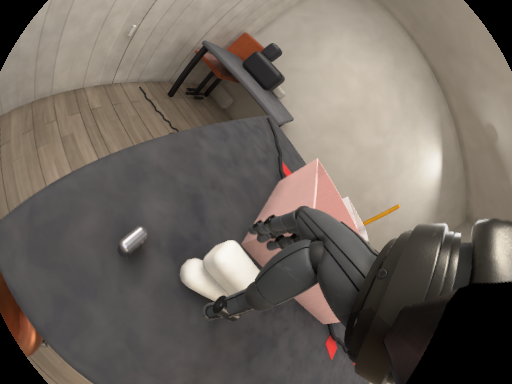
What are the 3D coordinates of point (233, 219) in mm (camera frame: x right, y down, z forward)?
(-35, 43, 260)

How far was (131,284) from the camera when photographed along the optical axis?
0.113 meters

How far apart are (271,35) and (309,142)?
1424mm

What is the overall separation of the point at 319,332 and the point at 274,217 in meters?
0.340

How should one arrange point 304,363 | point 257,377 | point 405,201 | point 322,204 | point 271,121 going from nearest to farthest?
point 257,377, point 304,363, point 322,204, point 271,121, point 405,201

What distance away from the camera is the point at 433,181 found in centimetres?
139.7

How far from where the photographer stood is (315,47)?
1.335 m

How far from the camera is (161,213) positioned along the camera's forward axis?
175 mm

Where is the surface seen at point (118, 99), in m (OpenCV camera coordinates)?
(-1.054, -0.709, 0.868)

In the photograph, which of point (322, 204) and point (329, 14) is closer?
point (322, 204)

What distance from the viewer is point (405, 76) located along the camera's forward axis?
1068 millimetres

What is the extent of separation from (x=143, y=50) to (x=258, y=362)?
1749 mm

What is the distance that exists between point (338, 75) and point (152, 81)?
1.952 meters

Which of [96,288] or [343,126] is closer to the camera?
[96,288]

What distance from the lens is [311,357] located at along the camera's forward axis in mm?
214

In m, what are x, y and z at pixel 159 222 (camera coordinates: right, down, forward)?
(-0.108, 0.034, 0.168)

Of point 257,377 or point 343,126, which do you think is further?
point 343,126

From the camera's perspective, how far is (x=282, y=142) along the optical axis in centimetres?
64.6

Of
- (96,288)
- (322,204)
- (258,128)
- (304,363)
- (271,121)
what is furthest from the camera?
(271,121)

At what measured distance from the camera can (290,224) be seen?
0.418 feet

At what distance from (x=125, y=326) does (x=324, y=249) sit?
0.575 feet

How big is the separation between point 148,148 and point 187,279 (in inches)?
6.83

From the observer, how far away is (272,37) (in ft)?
4.653
